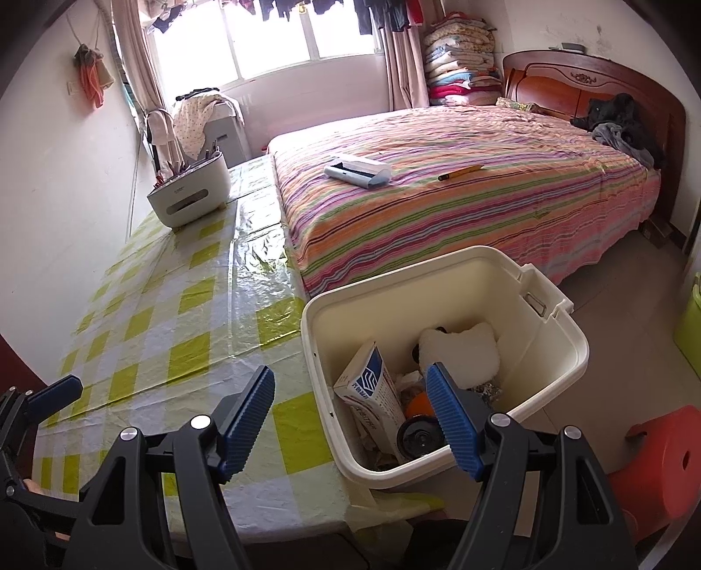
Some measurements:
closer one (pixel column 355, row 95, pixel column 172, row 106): pixel column 172, row 106
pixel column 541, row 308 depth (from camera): 8.2 inches
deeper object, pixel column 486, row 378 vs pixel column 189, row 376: pixel column 486, row 378
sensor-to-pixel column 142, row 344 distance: 10.4 inches
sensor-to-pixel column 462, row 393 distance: 3.5 inches
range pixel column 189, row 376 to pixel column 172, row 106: 93.2 inches
